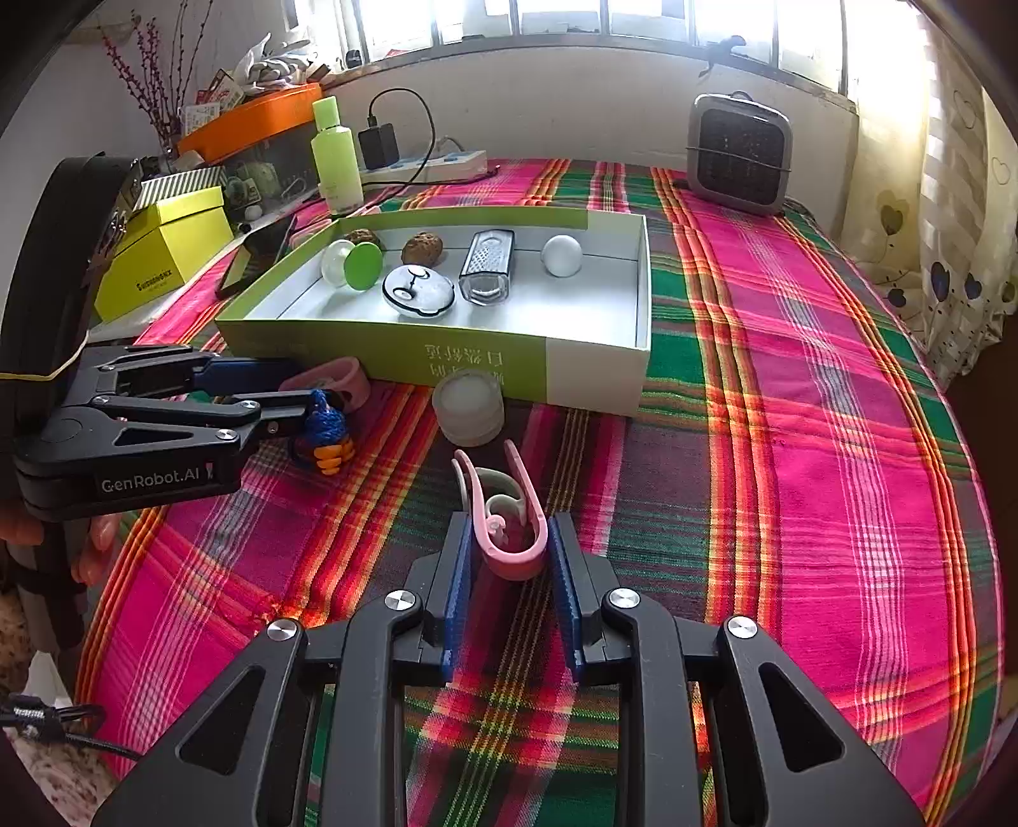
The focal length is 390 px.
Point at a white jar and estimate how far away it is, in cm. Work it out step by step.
Position in the image: (469, 401)
Endpoints: (459, 370), (480, 446)
Size in pixels = √((480 − 459)² + (446 − 370)²) = 79 px
True size ≈ 3.1 cm
Distance = focal length × true size ÷ size in pixels = 390 × 3.1 ÷ 79 = 15.3 cm
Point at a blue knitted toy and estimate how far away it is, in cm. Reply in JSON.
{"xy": [325, 433], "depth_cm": 14.4}
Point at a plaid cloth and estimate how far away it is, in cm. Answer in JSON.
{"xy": [796, 414], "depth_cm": 14.8}
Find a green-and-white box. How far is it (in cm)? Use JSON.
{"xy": [592, 376], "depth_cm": 14.4}
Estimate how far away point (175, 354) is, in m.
0.14
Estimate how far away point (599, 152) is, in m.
0.51
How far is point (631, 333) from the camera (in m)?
0.19
